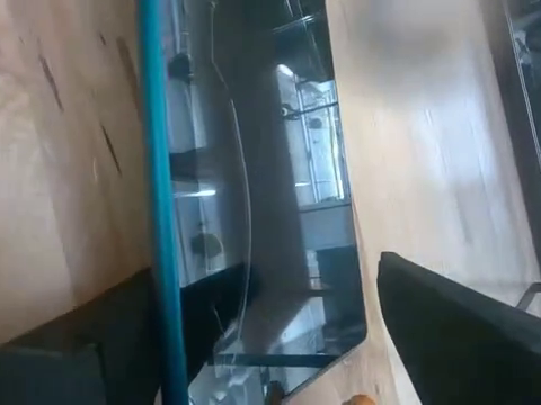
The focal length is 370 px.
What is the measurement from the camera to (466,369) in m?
0.071

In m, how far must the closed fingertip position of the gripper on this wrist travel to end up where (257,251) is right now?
0.013

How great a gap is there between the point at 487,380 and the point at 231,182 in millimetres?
80

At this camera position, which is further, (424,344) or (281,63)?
(281,63)

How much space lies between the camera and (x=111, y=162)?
0.309ft

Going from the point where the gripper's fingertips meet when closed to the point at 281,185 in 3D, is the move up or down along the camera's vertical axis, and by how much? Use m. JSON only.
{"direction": "up", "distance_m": 0.026}

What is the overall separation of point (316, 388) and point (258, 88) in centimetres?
11.2

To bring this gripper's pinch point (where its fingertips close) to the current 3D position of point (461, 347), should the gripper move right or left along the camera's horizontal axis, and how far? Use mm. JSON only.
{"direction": "right", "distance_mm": 34}

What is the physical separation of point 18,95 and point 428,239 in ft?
0.714

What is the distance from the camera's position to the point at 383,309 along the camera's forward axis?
10.2cm

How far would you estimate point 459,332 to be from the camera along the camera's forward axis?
73 mm

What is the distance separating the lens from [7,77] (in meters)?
0.080

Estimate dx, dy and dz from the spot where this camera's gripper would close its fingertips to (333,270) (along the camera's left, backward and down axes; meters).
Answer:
(-0.023, -0.041, 0.009)

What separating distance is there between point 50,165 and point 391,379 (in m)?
0.170

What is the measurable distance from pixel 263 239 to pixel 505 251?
29.0 centimetres

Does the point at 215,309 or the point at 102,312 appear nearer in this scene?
the point at 102,312

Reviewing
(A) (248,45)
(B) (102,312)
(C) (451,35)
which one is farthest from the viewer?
(C) (451,35)

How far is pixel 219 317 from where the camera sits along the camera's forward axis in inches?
4.09

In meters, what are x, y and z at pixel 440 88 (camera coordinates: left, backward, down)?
(-0.123, -0.275, -0.084)

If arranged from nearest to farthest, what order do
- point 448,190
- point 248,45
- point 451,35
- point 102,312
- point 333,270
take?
1. point 102,312
2. point 248,45
3. point 333,270
4. point 448,190
5. point 451,35

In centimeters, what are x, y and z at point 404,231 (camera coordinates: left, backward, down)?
(-7.3, -20.7, 1.6)

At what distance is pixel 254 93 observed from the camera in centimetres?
12.9

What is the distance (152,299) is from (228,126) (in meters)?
0.062

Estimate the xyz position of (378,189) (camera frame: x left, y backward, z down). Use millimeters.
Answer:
(-55, -193, -7)

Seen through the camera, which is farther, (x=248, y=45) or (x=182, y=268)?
(x=248, y=45)

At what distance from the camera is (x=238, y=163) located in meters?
0.119

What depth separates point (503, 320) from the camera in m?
0.069
